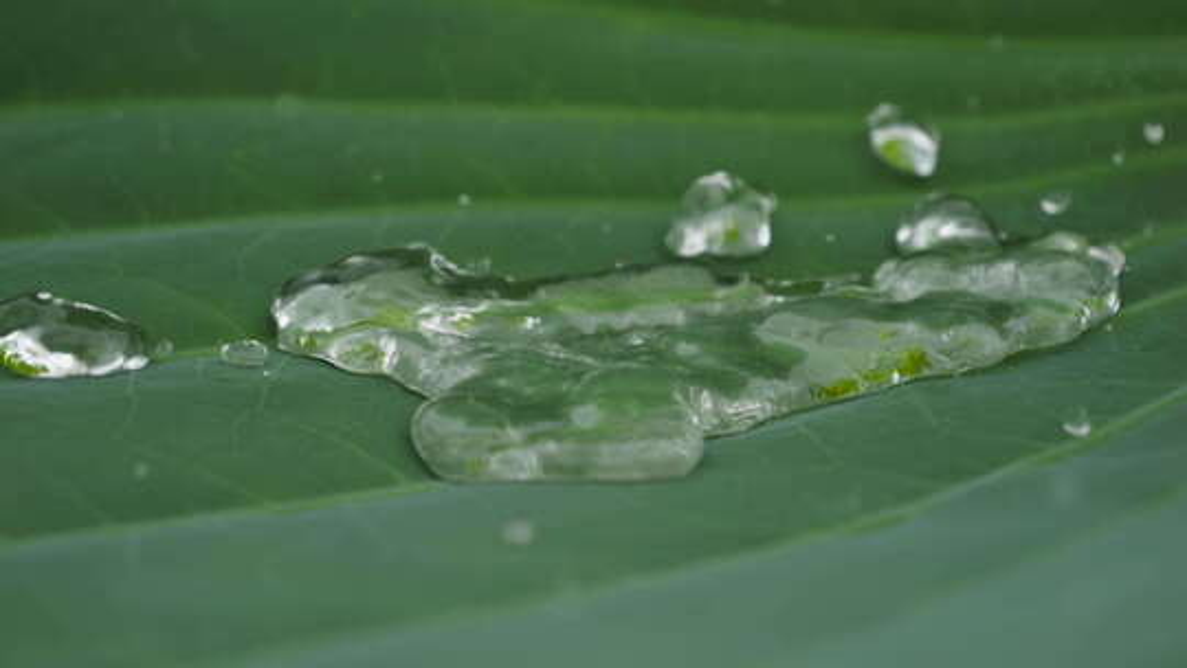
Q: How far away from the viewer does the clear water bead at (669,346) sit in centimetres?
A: about 9 centimeters
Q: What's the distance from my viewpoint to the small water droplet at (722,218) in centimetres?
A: about 10 centimeters
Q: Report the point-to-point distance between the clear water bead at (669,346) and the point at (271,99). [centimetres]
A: about 3 centimeters
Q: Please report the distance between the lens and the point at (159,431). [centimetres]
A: about 8 centimeters
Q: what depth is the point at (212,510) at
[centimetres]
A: about 8 centimeters
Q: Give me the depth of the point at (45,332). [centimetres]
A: about 9 centimeters
